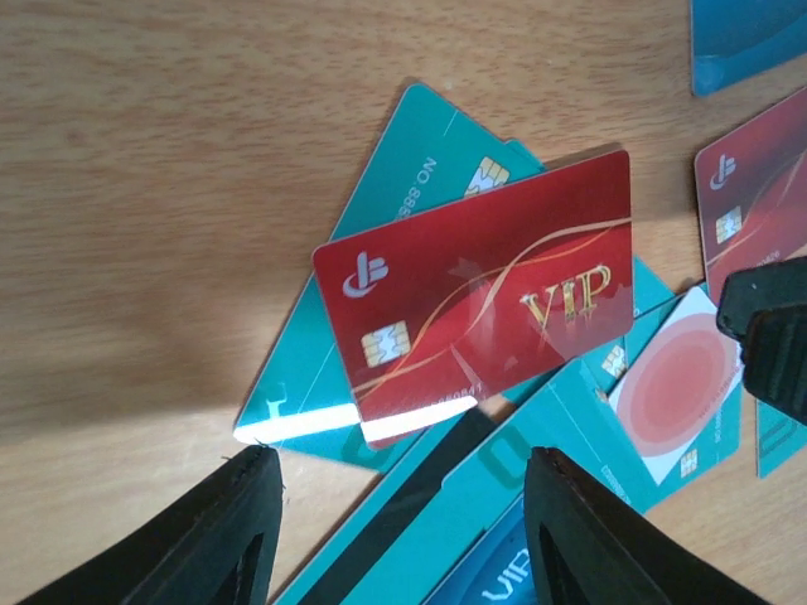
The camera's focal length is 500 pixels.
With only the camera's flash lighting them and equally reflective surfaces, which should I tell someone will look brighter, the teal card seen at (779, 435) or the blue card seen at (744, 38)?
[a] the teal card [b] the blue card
b
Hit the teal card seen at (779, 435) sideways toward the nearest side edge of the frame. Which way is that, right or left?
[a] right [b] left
a
